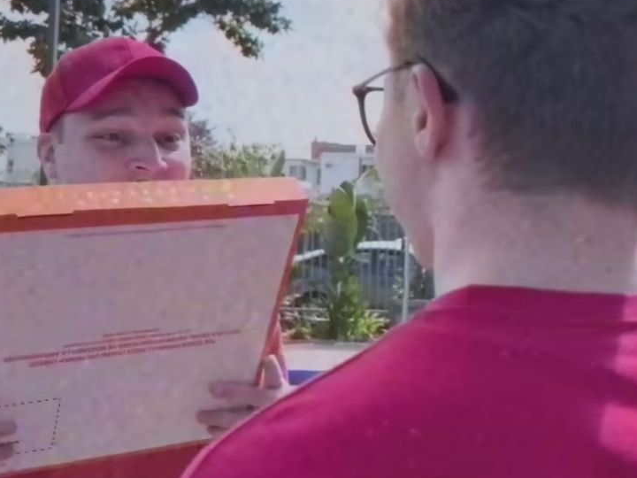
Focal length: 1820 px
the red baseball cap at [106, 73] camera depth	2.5 metres.
